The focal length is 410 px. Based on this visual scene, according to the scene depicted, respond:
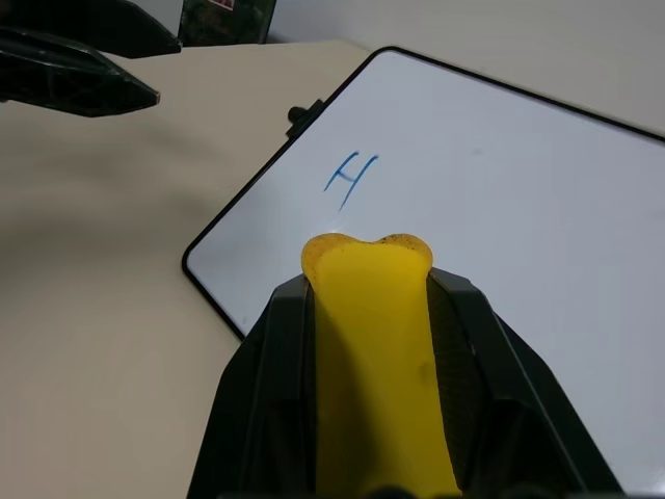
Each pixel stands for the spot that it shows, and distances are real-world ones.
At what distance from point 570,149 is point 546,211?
0.037 metres

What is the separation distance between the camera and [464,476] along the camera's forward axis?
7.2 cm

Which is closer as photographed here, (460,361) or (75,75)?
(460,361)

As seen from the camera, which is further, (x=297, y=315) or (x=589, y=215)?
(x=589, y=215)

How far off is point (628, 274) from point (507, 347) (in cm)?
14.1

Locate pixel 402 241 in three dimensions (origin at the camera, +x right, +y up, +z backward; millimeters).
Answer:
(19, 2, -101)

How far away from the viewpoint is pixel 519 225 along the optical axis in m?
0.196

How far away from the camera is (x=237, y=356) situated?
72 millimetres

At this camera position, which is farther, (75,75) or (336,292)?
(75,75)

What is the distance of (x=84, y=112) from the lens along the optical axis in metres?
0.167

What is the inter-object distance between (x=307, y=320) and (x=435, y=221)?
0.146 metres

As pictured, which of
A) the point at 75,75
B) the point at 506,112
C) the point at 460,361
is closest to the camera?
the point at 460,361

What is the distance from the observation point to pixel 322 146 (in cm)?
25.8

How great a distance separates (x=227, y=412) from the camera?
61 mm

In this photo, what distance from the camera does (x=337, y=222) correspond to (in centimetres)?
23.0

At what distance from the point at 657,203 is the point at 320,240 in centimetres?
16.9

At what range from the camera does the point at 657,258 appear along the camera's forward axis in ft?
0.559

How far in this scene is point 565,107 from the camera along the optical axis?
21.3cm

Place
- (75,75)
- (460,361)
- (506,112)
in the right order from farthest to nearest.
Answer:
(506,112) > (75,75) > (460,361)

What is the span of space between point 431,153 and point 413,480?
0.184 m

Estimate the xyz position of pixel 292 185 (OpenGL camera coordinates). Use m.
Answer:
(-0.021, 0.039, -0.253)

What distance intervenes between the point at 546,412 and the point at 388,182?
18.1cm

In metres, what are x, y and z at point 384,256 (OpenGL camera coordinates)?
(0.014, -0.002, -0.098)
